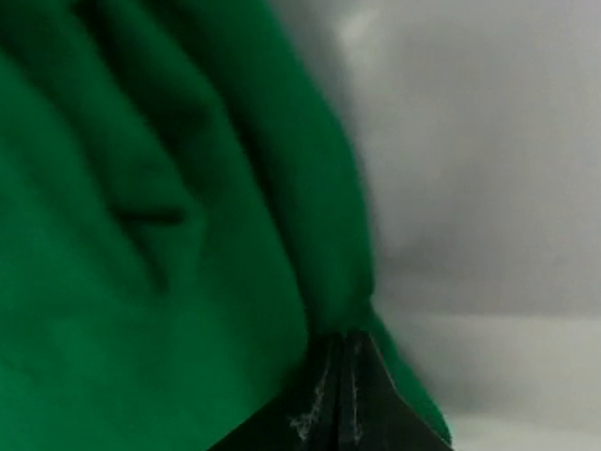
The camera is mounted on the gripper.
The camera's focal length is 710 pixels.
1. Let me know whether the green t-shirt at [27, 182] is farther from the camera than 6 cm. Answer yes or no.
Yes.
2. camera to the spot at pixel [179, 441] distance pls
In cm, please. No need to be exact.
15 cm.
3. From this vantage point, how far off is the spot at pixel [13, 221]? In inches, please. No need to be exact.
5 in.
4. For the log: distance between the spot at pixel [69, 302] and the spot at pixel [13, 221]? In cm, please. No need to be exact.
2 cm.
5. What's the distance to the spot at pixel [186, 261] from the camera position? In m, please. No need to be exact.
0.13 m.
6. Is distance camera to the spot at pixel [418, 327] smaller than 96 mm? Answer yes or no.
No.
